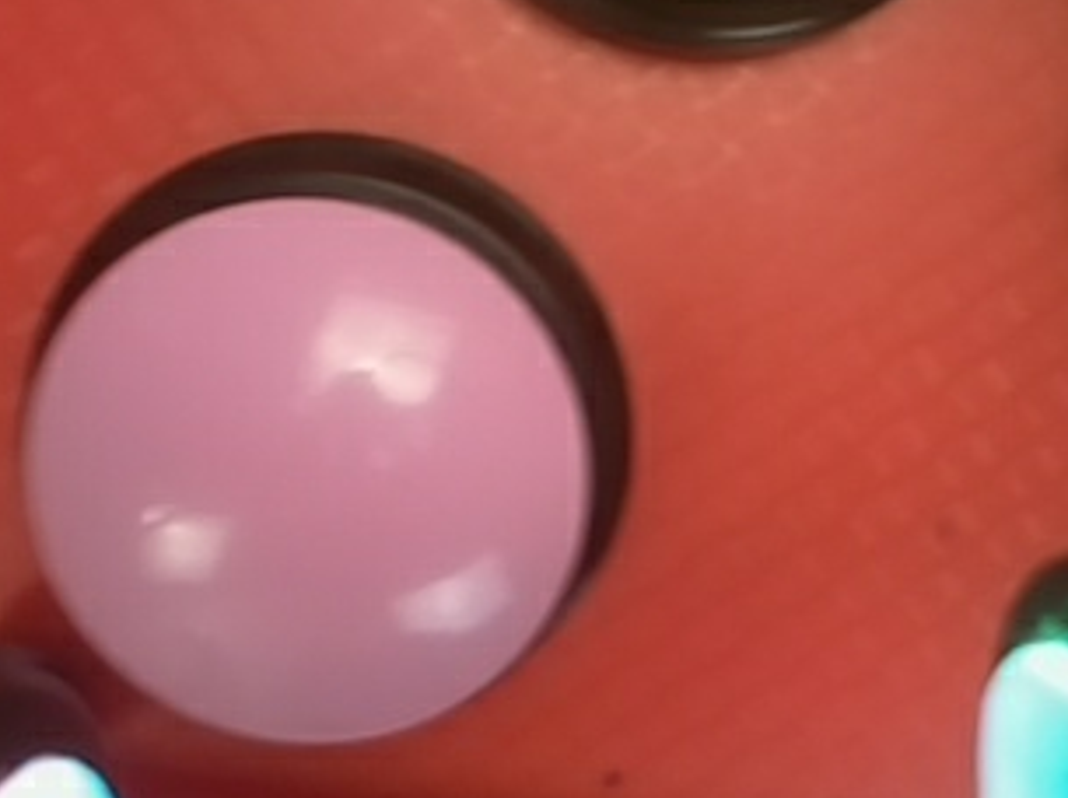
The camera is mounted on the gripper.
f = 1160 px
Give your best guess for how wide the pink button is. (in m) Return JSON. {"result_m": 0.071}
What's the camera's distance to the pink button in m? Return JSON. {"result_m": 0.142}
